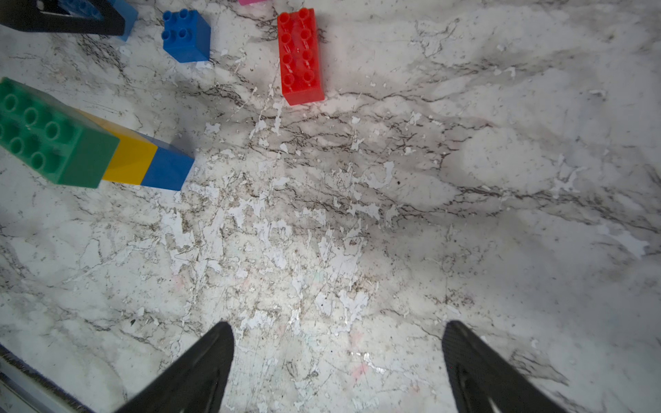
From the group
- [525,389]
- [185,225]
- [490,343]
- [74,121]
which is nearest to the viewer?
[525,389]

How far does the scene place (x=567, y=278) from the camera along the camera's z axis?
168mm

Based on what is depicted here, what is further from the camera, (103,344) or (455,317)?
(103,344)

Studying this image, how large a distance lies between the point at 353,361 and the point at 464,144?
0.603ft

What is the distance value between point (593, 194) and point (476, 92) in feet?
0.356

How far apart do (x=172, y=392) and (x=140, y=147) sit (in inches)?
6.41

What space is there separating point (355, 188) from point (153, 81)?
22.1 centimetres

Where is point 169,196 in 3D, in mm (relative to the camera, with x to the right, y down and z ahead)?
(-153, -7, 217)

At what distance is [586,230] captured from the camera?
0.168m

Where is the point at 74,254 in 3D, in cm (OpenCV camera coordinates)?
(-25.5, 4.6, 22.9)

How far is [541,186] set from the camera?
0.174 m

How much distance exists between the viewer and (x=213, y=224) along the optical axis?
8.24 inches

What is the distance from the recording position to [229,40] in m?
0.217

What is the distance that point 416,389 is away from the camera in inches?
7.02

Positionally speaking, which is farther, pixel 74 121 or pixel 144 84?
pixel 144 84

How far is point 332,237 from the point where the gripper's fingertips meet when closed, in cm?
10.2

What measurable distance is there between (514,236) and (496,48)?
13.8 cm

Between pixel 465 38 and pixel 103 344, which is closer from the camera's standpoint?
pixel 465 38

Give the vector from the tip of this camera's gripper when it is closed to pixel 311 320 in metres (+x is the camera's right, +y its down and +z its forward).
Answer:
(-0.017, 0.039, 0.097)

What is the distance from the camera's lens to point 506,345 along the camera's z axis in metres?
0.171

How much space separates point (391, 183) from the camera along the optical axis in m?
0.189

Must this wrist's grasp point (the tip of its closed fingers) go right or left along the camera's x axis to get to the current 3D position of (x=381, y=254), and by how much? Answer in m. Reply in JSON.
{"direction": "right", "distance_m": 0.039}

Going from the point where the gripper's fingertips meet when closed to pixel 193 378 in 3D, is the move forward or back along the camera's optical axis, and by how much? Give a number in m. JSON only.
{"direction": "back", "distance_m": 0.021}

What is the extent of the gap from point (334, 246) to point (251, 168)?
98mm

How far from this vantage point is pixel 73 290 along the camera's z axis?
0.746 ft

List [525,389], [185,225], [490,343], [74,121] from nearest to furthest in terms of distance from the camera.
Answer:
[525,389], [74,121], [490,343], [185,225]

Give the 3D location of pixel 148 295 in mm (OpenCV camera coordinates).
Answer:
(-171, 78, 215)
